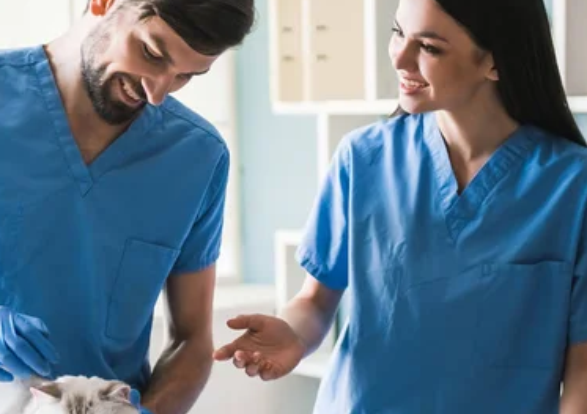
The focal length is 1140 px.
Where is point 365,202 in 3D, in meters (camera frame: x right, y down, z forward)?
(0.12, -0.01, 1.91)

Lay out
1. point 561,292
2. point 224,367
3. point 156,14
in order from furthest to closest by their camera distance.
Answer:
point 224,367 > point 561,292 > point 156,14

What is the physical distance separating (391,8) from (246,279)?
136cm

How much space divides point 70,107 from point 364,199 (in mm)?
519

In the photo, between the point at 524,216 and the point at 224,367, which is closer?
the point at 524,216

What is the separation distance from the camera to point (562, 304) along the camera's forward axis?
1.78 meters

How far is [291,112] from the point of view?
3.67 meters

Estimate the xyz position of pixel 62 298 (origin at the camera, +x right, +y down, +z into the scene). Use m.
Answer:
(-0.34, 0.13, 1.64)

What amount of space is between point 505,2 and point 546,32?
0.09 m

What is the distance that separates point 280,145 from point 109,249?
2582 millimetres

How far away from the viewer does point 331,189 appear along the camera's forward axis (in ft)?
6.47

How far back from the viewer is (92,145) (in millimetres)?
1690

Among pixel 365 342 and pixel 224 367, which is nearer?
pixel 365 342

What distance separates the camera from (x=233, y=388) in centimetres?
389

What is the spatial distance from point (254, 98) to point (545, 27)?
2.54m

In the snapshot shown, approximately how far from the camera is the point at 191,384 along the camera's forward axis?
1761 millimetres

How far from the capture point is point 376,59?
11.3 feet

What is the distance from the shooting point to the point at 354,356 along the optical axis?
1.85 meters

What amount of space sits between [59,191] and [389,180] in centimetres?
57

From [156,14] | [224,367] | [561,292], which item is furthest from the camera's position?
[224,367]

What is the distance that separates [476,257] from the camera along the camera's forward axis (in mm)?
1824

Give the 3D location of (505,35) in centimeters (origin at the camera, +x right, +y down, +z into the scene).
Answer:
(33, -27, 180)

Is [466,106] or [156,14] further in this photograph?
[466,106]
